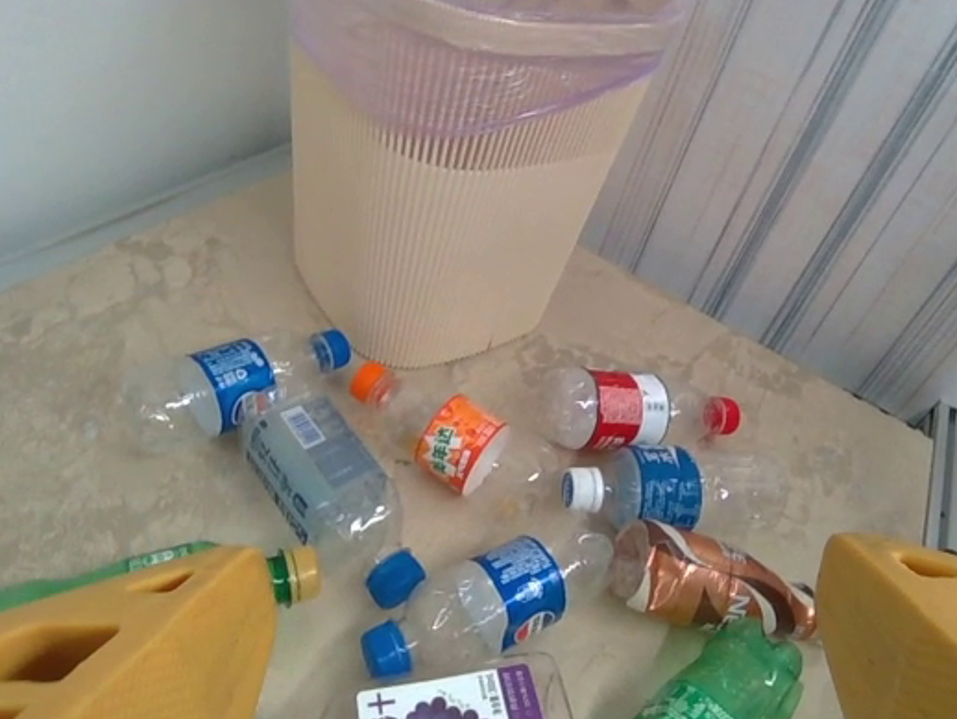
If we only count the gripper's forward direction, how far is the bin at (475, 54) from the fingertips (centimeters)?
36.2 cm
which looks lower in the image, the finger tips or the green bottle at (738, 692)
The green bottle at (738, 692)
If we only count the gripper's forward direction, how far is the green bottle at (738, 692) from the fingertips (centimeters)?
19.2 cm
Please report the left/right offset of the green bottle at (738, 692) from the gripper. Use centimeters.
Right: 11.1 cm
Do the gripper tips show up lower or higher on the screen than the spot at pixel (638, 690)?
Higher
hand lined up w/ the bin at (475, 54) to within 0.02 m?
Nope
